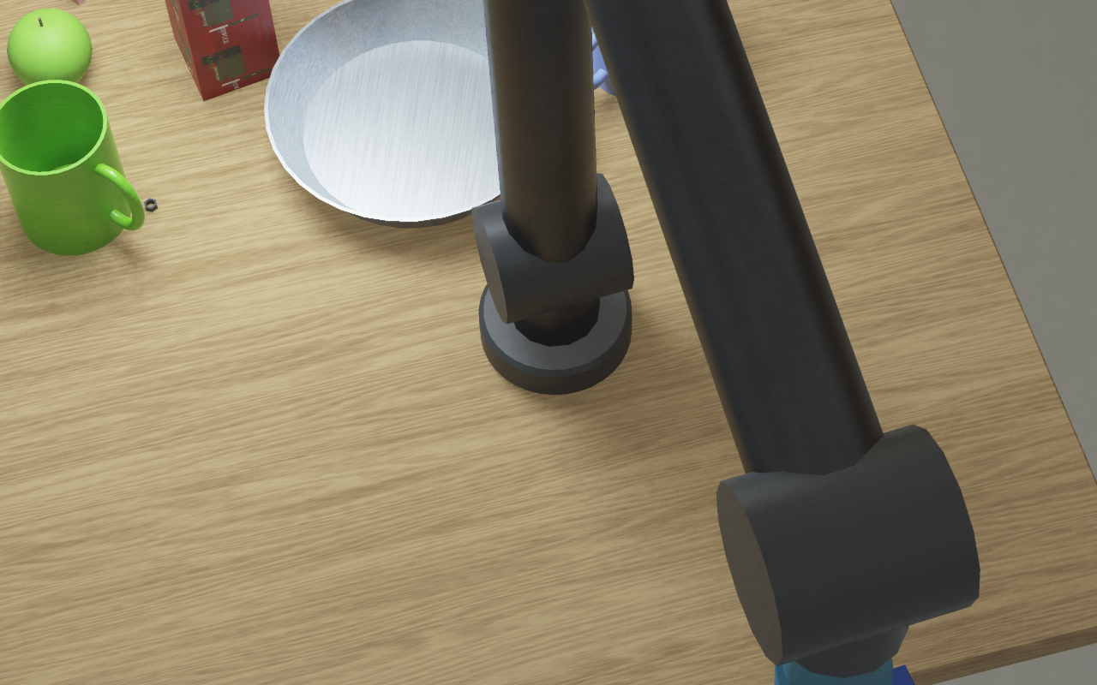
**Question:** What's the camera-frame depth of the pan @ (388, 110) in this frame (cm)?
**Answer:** roughly 200 centimetres

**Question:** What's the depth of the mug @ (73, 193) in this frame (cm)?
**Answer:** roughly 187 centimetres

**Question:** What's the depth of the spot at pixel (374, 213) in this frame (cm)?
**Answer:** roughly 195 centimetres

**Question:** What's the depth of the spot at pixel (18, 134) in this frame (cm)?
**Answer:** roughly 192 centimetres

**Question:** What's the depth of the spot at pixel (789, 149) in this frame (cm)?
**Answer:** roughly 198 centimetres

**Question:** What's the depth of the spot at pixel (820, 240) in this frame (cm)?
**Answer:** roughly 193 centimetres

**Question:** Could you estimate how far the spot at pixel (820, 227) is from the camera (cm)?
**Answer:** roughly 193 centimetres

